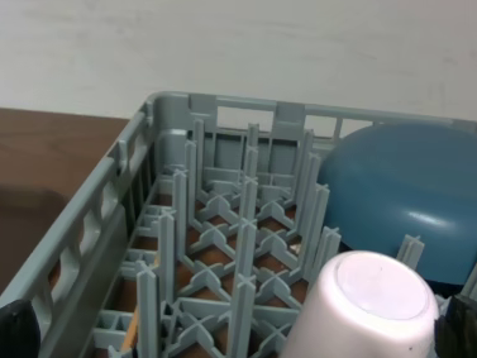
Prompt: Is the blue bowl located at (428,181) positioned to the left or right of the gripper in this frame?
Response: right

Prompt: Question for the scene: gripper goes 9cm ahead in its facing direction — is the blue bowl located at (428,181) still beyond it? (Y/N)
Response: Y

